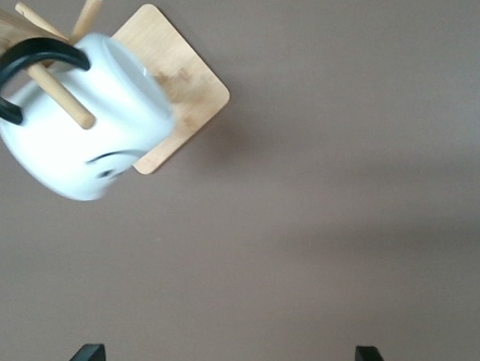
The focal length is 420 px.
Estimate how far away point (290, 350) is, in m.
0.599
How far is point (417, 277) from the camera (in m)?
0.572
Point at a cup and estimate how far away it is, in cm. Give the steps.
Position in the image: (76, 161)
Edges: (16, 159), (130, 52)
Size in pixels = sqrt((130 - 16)**2 + (159 - 52)**2) = 156 px
Actual size ~ 11.1 cm
Depth = focal length * actual size / size in pixels = 420 * 11.1 / 156 = 29.9 cm
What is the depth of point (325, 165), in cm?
55.8
